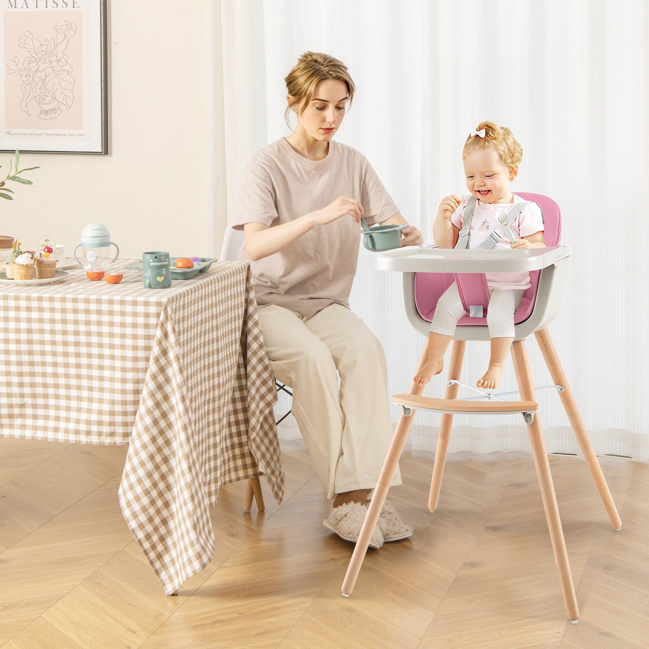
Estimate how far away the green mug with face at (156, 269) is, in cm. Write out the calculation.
Edge pixels: (156, 251), (156, 288)
Real size ≈ 8.8 cm
Apparent size = 288 - 251 = 37 px
Focal length ≈ 740 px
Distance from the camera = focal length × real size / apparent size = 740 × 8.8 / 37 = 176.0 cm
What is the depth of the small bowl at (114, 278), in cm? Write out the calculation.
Edge pixels: (103, 277), (123, 277)
Real size ≈ 4.7 cm
Apparent size = 123 - 103 = 20 px
Distance from the camera = focal length × real size / apparent size = 740 × 4.7 / 20 = 173.9 cm
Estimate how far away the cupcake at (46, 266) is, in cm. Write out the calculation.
Edge pixels: (35, 262), (57, 262)
Real size ≈ 5.4 cm
Apparent size = 57 - 35 = 22 px
Distance from the camera = focal length × real size / apparent size = 740 × 5.4 / 22 = 181.6 cm
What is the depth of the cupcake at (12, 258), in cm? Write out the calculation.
Edge pixels: (18, 241), (6, 278)
Real size ≈ 9.5 cm
Apparent size = √((18 - 6)² + (278 - 241)²) = 39 px
Distance from the camera = focal length × real size / apparent size = 740 × 9.5 / 39 = 180.3 cm
